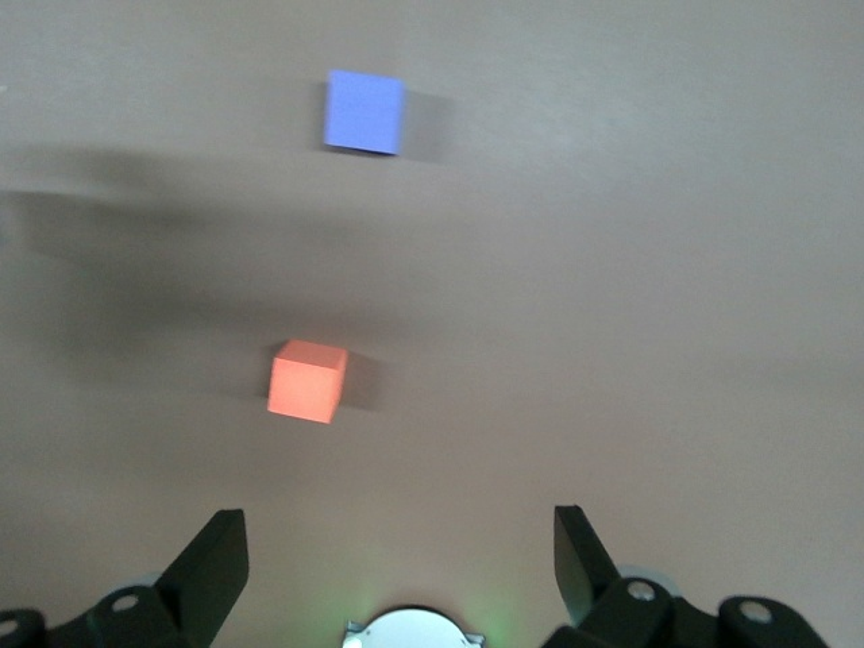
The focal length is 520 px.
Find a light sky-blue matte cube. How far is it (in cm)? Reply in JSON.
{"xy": [365, 101], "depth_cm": 44.0}
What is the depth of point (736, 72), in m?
0.481
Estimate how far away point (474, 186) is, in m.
0.519
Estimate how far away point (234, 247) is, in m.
0.541
